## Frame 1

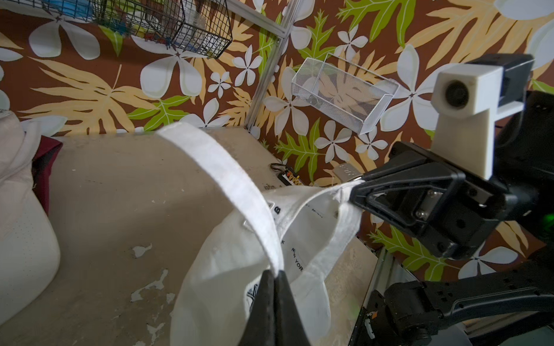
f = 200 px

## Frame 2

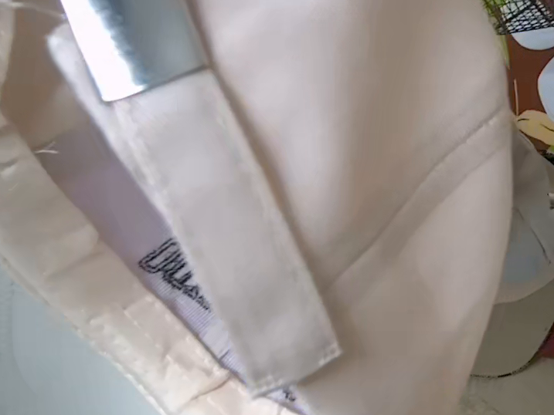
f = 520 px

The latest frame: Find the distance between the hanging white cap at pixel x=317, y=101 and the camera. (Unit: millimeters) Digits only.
121

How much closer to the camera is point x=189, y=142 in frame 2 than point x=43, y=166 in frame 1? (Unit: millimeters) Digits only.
178

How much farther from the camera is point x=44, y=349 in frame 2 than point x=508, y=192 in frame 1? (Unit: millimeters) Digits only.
70

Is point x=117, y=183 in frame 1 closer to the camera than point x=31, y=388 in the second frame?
no

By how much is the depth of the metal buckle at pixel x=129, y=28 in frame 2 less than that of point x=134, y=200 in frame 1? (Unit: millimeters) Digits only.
302

